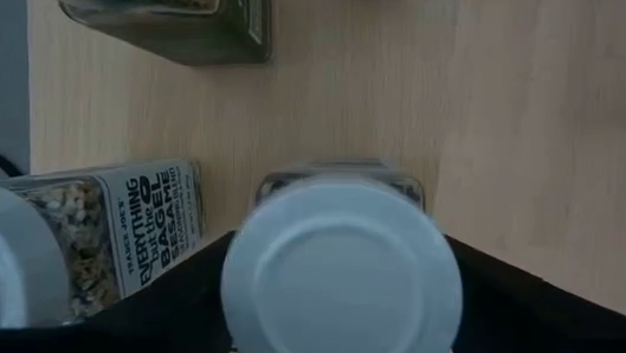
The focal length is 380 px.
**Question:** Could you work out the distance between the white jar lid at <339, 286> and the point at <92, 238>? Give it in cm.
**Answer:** 7.2

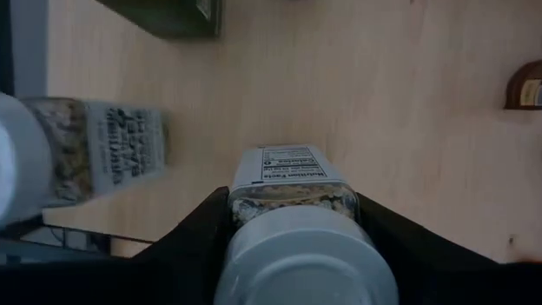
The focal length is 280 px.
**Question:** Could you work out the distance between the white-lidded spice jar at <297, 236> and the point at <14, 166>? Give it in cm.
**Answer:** 8.6

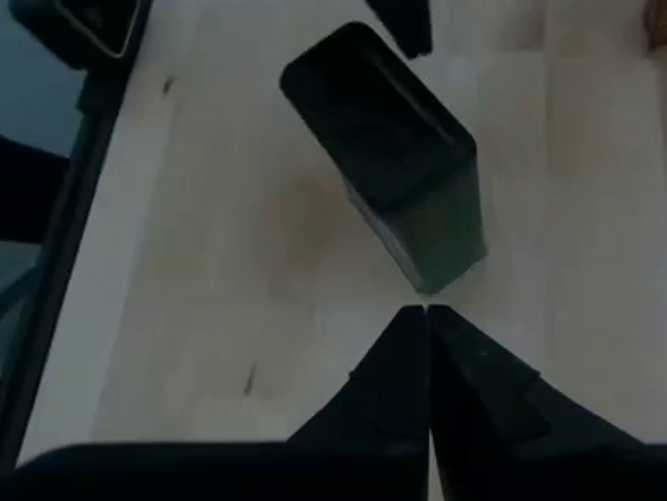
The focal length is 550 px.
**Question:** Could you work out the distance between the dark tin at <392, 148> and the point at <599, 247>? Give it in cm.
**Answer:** 10.0

